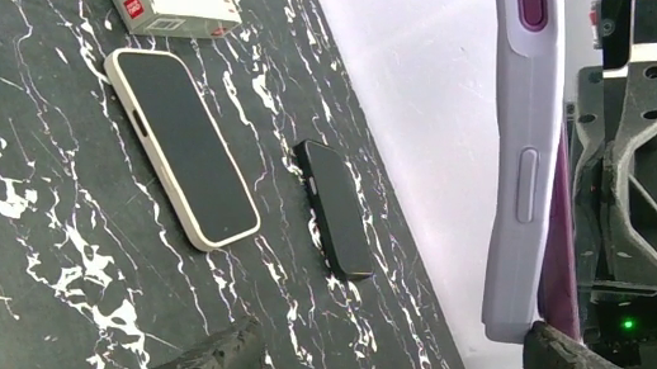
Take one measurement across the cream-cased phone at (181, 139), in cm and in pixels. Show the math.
True span ≈ 15.1 cm
Opposite edges: (136, 49), (232, 241)
Span in the image = √((232 - 136)² + (241 - 49)²) = 215 px
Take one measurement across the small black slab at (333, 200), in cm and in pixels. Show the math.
True span ≈ 15.5 cm
Opposite edges: (316, 142), (357, 281)
Span in the image = √((357 - 316)² + (281 - 142)²) = 145 px
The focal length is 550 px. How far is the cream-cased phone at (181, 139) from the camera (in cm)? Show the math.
Depth = focal length × true span / span in the image = 550 × 15.1 / 215 = 38.6 cm
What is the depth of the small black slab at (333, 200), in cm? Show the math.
Depth = focal length × true span / span in the image = 550 × 15.5 / 145 = 58.8 cm
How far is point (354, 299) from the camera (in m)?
0.566
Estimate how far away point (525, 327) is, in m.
0.137
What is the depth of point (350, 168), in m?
0.666
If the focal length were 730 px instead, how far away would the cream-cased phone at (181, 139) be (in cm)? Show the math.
Depth = focal length × true span / span in the image = 730 × 15.1 / 215 = 51.3 cm
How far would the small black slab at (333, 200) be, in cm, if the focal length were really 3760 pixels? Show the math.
Depth = focal length × true span / span in the image = 3760 × 15.5 / 145 = 401.9 cm
